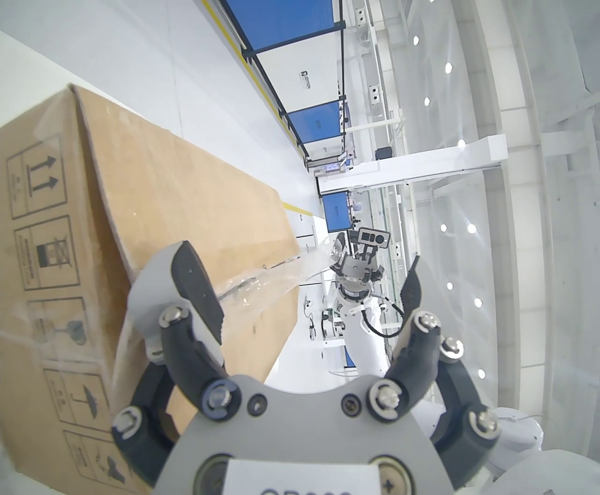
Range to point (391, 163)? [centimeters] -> roughly 525.7 centimeters
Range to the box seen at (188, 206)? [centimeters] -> roughly 15.2 centimeters
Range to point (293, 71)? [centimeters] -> roughly 273.7 centimeters
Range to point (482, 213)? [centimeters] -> roughly 469.4 centimeters
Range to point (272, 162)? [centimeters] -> roughly 300.6 centimeters
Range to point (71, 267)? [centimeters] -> roughly 9.8 centimeters
